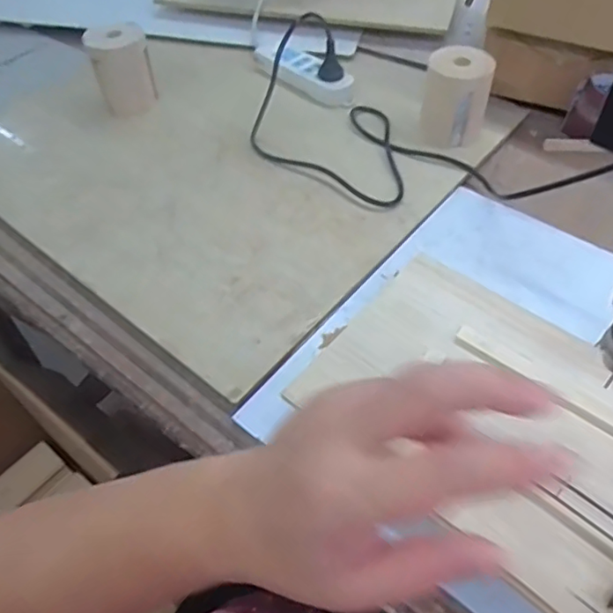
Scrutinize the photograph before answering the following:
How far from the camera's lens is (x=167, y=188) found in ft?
2.17

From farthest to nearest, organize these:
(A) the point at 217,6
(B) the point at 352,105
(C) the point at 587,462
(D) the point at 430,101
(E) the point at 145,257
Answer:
1. (A) the point at 217,6
2. (B) the point at 352,105
3. (D) the point at 430,101
4. (E) the point at 145,257
5. (C) the point at 587,462

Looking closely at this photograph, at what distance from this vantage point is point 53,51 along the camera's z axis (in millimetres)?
969

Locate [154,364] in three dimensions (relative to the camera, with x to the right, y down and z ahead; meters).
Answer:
(-0.147, 0.055, 0.550)

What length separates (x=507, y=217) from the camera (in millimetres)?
637

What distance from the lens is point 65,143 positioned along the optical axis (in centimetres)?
73.4

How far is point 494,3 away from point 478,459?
0.67m

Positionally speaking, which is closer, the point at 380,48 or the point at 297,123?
the point at 297,123

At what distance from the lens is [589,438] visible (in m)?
0.44

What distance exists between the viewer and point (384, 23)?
0.88m

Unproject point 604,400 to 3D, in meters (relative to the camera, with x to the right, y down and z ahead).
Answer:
(0.240, 0.075, 0.456)

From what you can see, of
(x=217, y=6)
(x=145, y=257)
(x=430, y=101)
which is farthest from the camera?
(x=217, y=6)

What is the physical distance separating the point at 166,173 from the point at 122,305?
0.19m

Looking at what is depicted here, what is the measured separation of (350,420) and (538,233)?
0.50 metres

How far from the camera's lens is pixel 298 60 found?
0.79 meters

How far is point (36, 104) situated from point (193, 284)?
0.42 meters

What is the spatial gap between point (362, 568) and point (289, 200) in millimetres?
496

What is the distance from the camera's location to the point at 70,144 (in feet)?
2.38

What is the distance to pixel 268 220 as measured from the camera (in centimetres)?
62.7

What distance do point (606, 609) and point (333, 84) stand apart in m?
0.65

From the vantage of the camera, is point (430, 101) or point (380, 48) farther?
point (380, 48)

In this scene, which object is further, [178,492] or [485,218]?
[485,218]

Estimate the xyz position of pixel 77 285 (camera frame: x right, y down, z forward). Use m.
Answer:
(-0.239, -0.022, 0.590)
